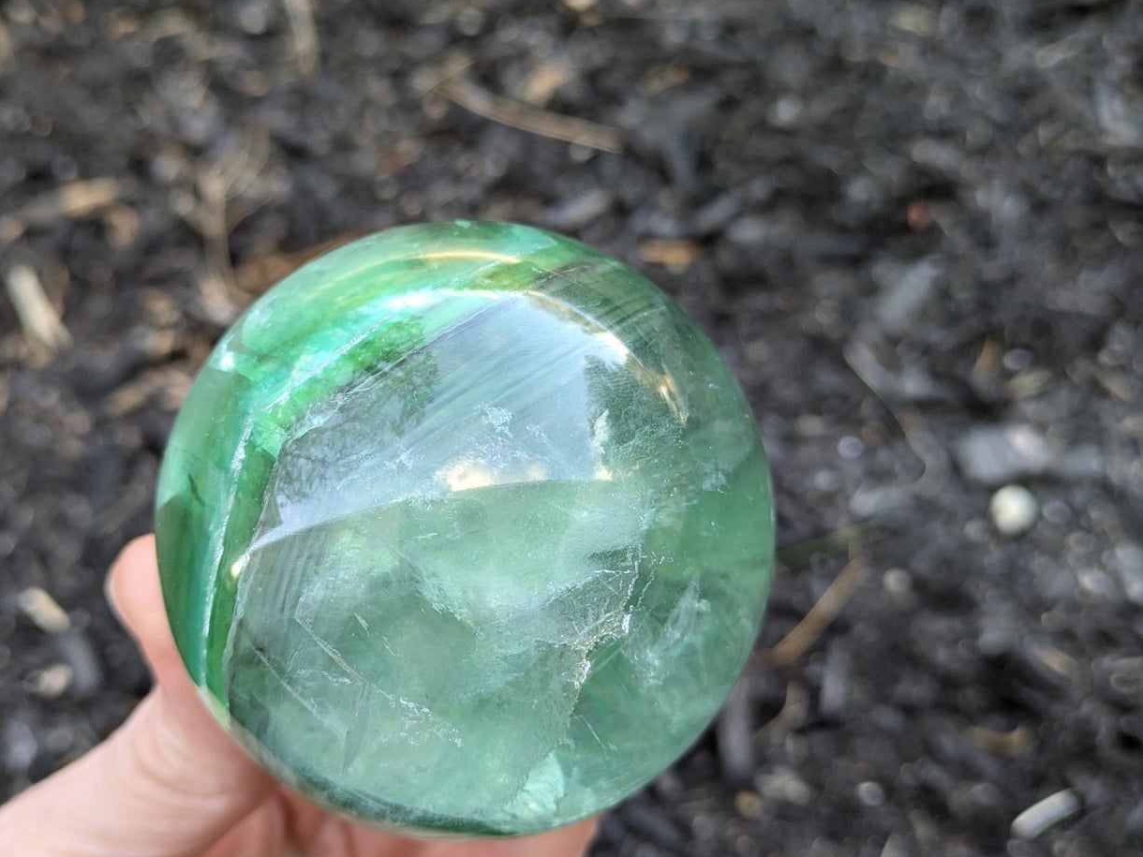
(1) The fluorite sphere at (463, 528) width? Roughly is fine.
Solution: 3 in
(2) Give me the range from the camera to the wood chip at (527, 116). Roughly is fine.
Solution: 17 in
